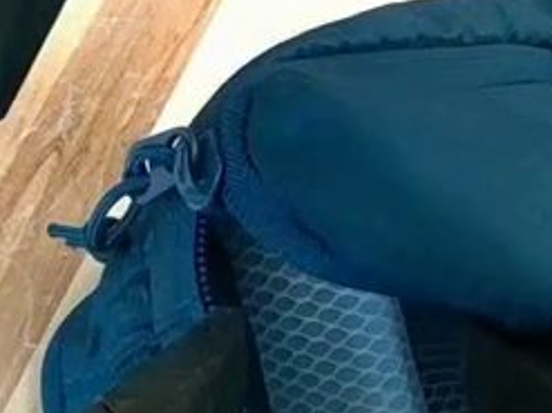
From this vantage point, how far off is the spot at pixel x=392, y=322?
11.1 centimeters.
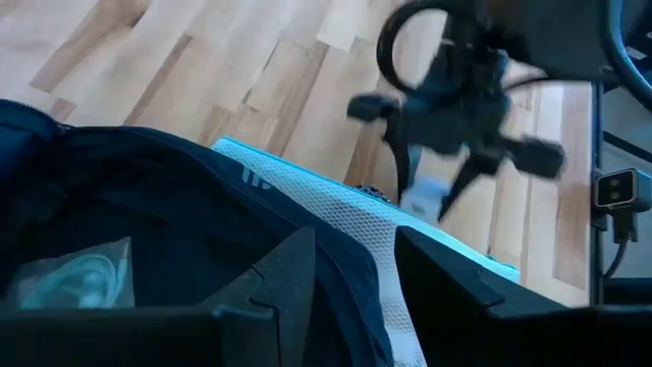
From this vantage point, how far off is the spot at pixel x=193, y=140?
32.7 centimeters.
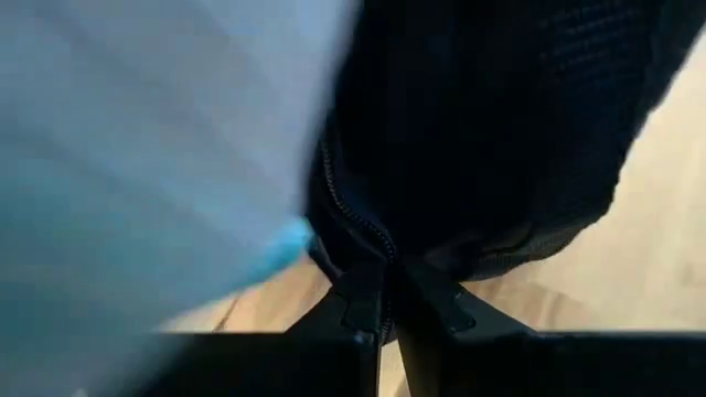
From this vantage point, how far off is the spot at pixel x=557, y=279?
20.1 centimeters.
